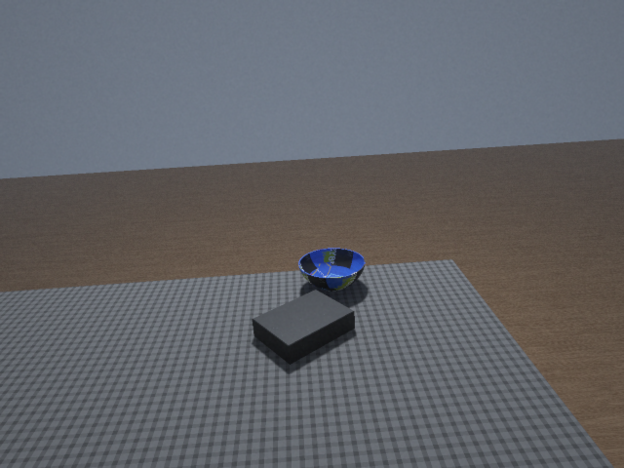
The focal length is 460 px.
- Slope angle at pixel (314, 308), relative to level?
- 0°
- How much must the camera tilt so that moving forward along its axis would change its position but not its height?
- 23°
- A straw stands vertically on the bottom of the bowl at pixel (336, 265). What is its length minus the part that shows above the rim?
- 3.1cm
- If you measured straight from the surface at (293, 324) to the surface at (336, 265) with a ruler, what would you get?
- 16.9cm
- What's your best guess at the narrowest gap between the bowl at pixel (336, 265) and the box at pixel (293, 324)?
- 1.4cm
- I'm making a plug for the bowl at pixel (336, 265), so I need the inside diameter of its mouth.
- 8.8cm
